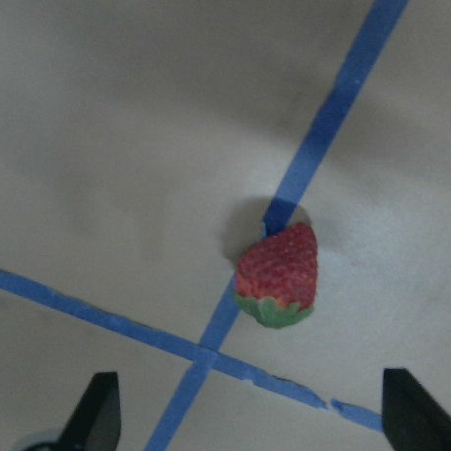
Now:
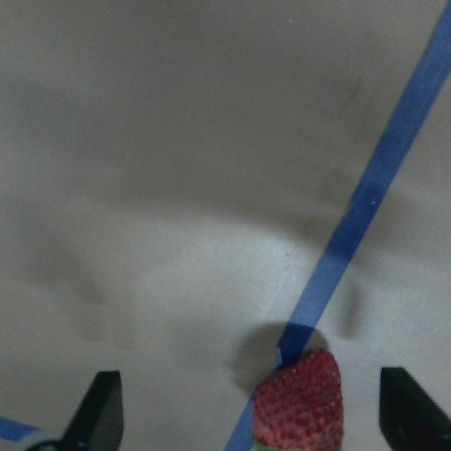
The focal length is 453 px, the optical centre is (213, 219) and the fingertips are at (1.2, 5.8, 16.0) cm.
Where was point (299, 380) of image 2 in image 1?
[278, 242]
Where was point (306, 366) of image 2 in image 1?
[286, 233]
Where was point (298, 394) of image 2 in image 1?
[276, 252]
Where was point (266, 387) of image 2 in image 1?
[249, 250]
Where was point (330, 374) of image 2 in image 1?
[307, 241]
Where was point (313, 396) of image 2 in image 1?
[289, 255]
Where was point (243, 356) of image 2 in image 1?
[230, 227]
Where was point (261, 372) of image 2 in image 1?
[246, 244]
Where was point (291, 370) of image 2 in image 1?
[273, 236]
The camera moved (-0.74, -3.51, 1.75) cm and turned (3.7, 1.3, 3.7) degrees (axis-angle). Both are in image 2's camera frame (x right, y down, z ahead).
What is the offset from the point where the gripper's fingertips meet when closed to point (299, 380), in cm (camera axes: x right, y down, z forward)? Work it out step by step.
Same point in image 1: (278, 242)
Lens distortion: small
With the camera's turn undone = (278, 242) rotated by (-3.7, -1.3, -3.7) degrees = (270, 267)
Shift in y = 267 - 380 = -113 px
Pixels from centre = 267 - 219 = 48 px
Depth = (focal length * move down - pixels from centre * move ahead) / shift = (453 * (-3.51) - 48 * 1.75) / (-113) = (-1590.03 - 84) / (-113) = -1674.03 / (-113) = 14.8 cm
Right of the camera = (x - centre x) * depth / focal length = (299 - 213) * 14.8 / 453 = 2.8 cm
Down from the camera = (y - centre y) * depth / focal length = (380 - 219) * 14.8 / 453 = 5.3 cm
Offset = (right, down, depth) - fingertips = (2.8, 5.3, 14.8) - (1.2, 5.8, 16.0) = (1.6, -0.5, -1.2) cm
Between the fingers? yes
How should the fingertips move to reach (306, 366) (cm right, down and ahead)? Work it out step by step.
Same point in image 1: (286, 233)
Lens distortion: small
With the camera's turn undone = (286, 233) rotated by (-3.7, -1.3, -3.7) degrees = (277, 258)
Shift in y = 258 - 366 = -108 px
Pixels from centre = 258 - 219 = 39 px
Depth = (focal length * move down - pixels from centre * move ahead) / shift = (453 * (-3.51) - 39 * 1.75) / (-108) = (-1590.03 - 68.25) / (-108) = -1658.28 / (-108) = 15.4 cm
Right of the camera = (x - centre x) * depth / focal length = (306 - 213) * 15.4 / 453 = 3.2 cm
Down from the camera = (y - centre y) * depth / focal length = (366 - 219) * 15.4 / 453 = 5.0 cm
Offset = (right, down, depth) - fingertips = (3.2, 5.0, 15.4) - (1.2, 5.8, 16.0) = (2.0, -0.8, -0.6) cm
Between the fingers? yes
